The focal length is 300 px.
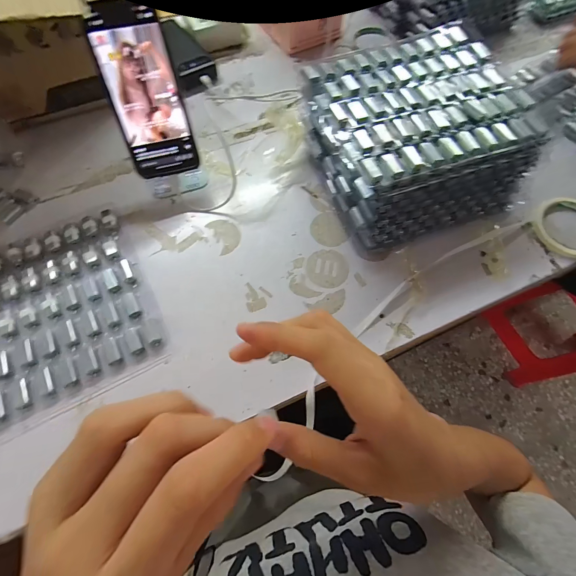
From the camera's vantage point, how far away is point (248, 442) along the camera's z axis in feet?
0.360

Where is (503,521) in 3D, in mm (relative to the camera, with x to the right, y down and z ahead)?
(173, 188, 239)

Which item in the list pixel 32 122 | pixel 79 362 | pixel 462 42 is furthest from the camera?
pixel 32 122

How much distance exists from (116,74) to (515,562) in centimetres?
57.7

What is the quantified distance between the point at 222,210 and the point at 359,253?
0.663 feet

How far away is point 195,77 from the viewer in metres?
0.491

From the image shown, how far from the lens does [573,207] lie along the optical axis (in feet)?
1.400

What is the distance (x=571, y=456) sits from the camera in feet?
3.132

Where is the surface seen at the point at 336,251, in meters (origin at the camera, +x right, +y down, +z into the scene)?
(0.065, -0.048, 0.396)

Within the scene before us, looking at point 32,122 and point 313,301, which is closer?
point 313,301

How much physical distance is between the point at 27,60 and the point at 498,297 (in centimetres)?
67.6

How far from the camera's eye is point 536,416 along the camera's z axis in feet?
3.329

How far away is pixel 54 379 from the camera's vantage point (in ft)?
1.032

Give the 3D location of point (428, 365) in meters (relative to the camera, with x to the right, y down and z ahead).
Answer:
(0.507, 0.279, 1.074)

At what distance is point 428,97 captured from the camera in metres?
0.354

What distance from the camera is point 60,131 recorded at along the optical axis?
0.443m

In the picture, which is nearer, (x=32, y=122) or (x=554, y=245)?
(x=554, y=245)

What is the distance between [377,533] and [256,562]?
0.094m

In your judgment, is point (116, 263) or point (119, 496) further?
point (116, 263)

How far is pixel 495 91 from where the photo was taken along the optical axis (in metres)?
0.363

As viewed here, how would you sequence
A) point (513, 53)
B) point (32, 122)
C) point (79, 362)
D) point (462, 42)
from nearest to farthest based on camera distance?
point (79, 362) < point (462, 42) < point (32, 122) < point (513, 53)

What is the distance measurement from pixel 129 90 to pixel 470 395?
1218 mm

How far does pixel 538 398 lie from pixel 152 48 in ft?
4.512
